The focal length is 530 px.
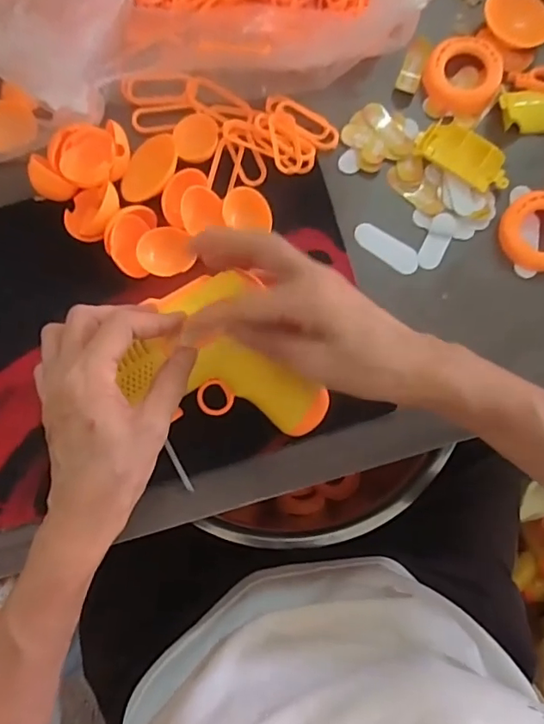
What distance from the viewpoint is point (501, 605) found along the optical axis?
46.4cm

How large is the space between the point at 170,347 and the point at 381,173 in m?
0.22

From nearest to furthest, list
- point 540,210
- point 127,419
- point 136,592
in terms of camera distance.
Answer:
point 127,419, point 540,210, point 136,592

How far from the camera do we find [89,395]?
274 mm

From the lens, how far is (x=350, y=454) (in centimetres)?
37.5

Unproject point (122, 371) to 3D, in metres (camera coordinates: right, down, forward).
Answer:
(-0.090, 0.006, 0.323)

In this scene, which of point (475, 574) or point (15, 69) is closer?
point (15, 69)

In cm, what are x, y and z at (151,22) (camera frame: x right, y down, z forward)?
(-9.2, -26.0, 42.5)

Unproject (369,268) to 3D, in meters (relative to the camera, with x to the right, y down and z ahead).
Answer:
(0.073, -0.069, 0.405)

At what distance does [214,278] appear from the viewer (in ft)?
1.15

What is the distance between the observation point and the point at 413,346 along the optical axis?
0.962 ft

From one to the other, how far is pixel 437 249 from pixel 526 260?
0.219 ft

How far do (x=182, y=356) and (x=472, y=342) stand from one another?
216 mm

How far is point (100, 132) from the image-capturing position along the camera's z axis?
39.5 cm

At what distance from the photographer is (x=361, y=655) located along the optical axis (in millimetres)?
306

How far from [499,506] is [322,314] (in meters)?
0.36

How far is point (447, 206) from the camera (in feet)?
1.34

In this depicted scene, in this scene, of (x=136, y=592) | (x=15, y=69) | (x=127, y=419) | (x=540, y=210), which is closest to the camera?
(x=127, y=419)

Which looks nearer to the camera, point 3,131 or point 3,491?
point 3,491

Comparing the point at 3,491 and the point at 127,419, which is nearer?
the point at 127,419

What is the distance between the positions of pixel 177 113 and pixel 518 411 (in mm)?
333

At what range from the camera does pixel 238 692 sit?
28.0 centimetres

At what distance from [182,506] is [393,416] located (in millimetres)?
160
